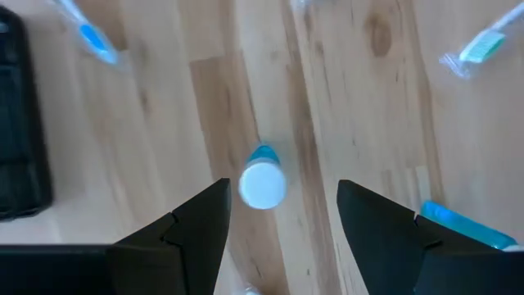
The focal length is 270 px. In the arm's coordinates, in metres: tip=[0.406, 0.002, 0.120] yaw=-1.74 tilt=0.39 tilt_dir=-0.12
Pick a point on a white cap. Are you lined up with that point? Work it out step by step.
White cap: at (263, 185)
Spot straight below the gripper: (285, 191)
Gap right in the image ~ -0.011 m
Gap up in the image ~ 0.002 m
Image right, in the arm's axes = (cos(yaw), sin(yaw)) = (cos(-1.74), sin(-1.74)) = (-0.168, -0.986)
Image up, in the arm's axes = (-sin(yaw), cos(yaw)) = (0.986, -0.168)
Move = gap right * image right + gap up * image up = -0.011 * (-0.168, -0.986) + 0.002 * (0.986, -0.168) = (0.004, 0.011) m
New position = tip + move = (0.406, 0.002) + (0.004, 0.011) = (0.410, 0.013) m
Distance to move = sqrt(0.004**2 + 0.011**2) = 0.012 m
Lined up (within 0.02 m)? 0.012 < 0.02, so yes
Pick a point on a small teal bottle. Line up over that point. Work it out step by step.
Small teal bottle: at (435, 212)
Spot straight below the gripper: (285, 191)
Gap right in the image ~ 0.124 m
Gap up in the image ~ -0.027 m
Image right, in the arm's axes = (cos(yaw), sin(yaw)) = (cos(-1.74), sin(-1.74)) = (-0.168, -0.986)
Image up, in the arm's axes = (-sin(yaw), cos(yaw)) = (0.986, -0.168)
Move = gap right * image right + gap up * image up = 0.124 * (-0.168, -0.986) + (-0.027) * (0.986, -0.168) = (-0.047, -0.118) m
New position = tip + move = (0.406, 0.002) + (-0.047, -0.118) = (0.359, -0.116) m
Distance to move = sqrt((-0.047)**2 + (-0.118)**2) = 0.127 m
Lined up before the move (within 0.02 m)? 0.127 >= 0.02, so no
